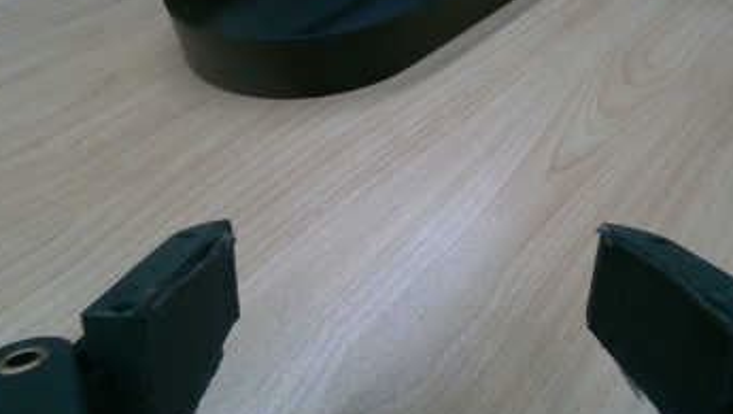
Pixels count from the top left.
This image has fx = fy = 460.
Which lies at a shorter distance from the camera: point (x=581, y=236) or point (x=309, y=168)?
point (x=581, y=236)
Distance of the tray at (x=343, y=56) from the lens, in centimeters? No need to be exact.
21
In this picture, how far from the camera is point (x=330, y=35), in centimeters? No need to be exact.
21
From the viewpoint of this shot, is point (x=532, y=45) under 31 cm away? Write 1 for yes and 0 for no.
1
